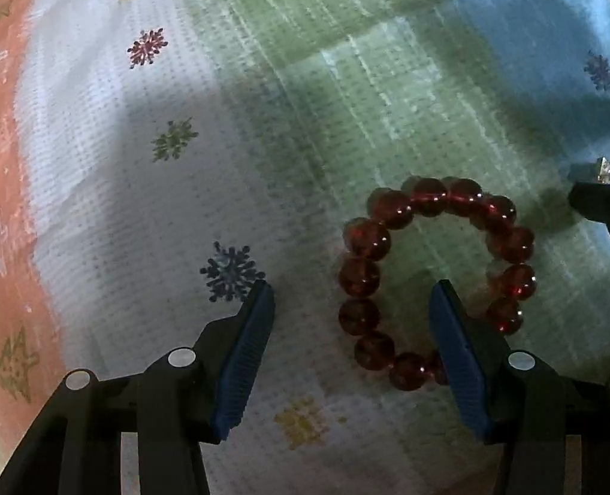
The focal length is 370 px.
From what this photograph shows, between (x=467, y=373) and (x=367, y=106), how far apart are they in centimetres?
9.9

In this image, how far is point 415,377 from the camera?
113 millimetres

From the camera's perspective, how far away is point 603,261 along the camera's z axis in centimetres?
11.0

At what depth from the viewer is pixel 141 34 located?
150 millimetres

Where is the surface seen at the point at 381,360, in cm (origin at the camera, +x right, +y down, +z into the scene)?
(2.4, 3.8, 11.7)

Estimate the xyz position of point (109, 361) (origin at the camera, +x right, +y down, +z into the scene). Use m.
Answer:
(-0.080, 0.048, 0.130)

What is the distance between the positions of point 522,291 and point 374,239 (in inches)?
2.21

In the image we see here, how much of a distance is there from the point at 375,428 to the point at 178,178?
117mm

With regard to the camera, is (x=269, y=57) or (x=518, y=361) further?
(x=269, y=57)

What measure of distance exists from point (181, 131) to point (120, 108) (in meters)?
0.04

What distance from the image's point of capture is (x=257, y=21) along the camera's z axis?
0.14 metres

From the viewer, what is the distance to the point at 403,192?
0.406ft

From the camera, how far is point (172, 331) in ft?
0.42

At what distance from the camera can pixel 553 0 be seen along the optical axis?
4.76 inches

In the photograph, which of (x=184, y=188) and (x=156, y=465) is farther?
(x=184, y=188)

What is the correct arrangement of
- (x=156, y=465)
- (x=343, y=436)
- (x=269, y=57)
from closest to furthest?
(x=156, y=465)
(x=343, y=436)
(x=269, y=57)

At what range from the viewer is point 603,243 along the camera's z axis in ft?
0.36

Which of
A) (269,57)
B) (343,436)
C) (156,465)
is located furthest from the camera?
(269,57)

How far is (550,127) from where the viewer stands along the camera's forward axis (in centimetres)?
11.8

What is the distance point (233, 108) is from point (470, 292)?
11.2cm

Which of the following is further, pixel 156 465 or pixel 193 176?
pixel 193 176

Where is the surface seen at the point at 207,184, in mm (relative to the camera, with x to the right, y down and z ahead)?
(-37, -23, 134)

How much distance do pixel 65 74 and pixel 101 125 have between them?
55 mm
